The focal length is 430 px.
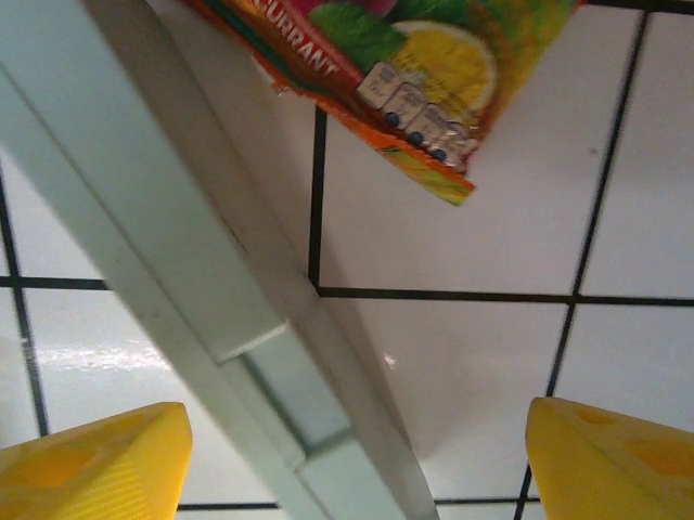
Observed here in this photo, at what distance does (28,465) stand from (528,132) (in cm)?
15.3

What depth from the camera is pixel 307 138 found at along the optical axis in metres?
0.136

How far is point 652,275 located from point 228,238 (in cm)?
16.2

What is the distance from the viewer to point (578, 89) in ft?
0.455

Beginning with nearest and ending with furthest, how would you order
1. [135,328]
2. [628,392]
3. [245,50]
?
[245,50] < [135,328] < [628,392]

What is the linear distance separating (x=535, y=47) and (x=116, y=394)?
0.586 feet

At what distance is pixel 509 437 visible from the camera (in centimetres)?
18.3

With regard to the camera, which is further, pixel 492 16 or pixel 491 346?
pixel 491 346

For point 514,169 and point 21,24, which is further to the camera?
point 514,169

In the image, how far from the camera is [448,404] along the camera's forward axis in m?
0.175

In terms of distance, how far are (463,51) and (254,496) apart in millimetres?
183

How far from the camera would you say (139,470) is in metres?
0.073

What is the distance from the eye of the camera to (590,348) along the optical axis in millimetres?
172

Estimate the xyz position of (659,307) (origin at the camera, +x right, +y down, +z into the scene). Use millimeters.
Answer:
(125, 17, 169)

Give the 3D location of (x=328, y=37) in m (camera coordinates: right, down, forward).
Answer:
(-0.004, -0.055, 0.102)

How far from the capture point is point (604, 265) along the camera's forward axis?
16.1cm

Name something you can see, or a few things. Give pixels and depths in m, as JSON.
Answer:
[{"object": "colourful snack packet", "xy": [418, 65], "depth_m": 0.104}]

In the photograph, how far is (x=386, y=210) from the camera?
0.146 meters
